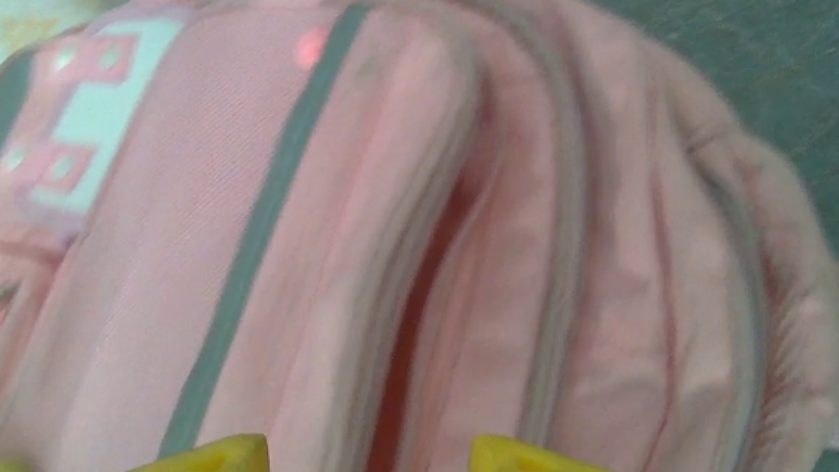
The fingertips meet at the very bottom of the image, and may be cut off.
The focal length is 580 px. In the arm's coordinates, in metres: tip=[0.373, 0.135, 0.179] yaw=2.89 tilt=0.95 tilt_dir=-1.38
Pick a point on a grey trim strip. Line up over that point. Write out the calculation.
Grey trim strip: at (234, 289)
Spot straight below the gripper: (480, 464)
Offset right in the picture ≈ -0.079 m
Offset up in the picture ≈ 0.054 m
Picture right, in the arm's axes = (cos(yaw), sin(yaw)) = (cos(2.89), sin(2.89)) = (-0.969, 0.249)
Picture up, in the arm's axes = (-sin(yaw), cos(yaw)) = (-0.249, -0.969)
Move = offset right × picture right + offset up × picture up = -0.079 × (-0.969, 0.249) + 0.054 × (-0.249, -0.969) = (0.063, -0.072) m
Goal = tip + move = (0.373, 0.135) + (0.063, -0.072) = (0.436, 0.063) m
Length of the move = √(0.063² + (-0.072)²) = 0.096 m
Lined up to begin with (within 0.02 m)? 0.096 ≥ 0.02, so no
